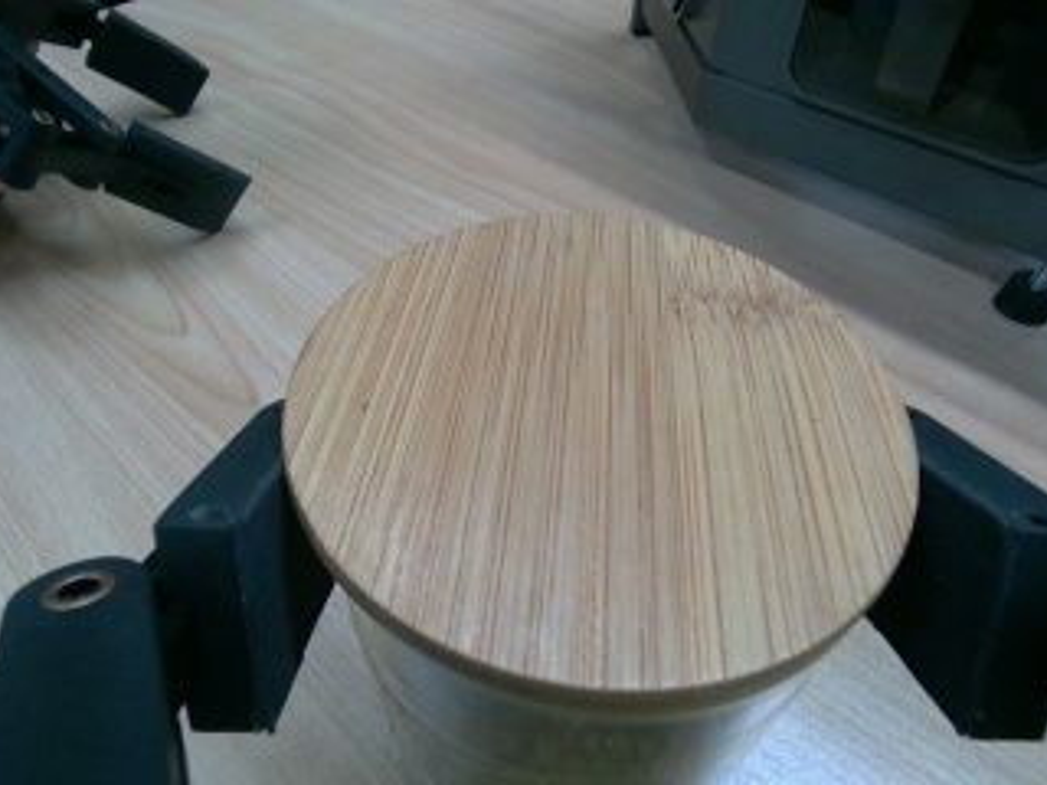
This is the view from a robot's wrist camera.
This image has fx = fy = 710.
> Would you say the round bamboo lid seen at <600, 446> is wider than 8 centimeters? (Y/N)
N
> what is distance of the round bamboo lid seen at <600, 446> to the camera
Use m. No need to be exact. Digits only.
0.06
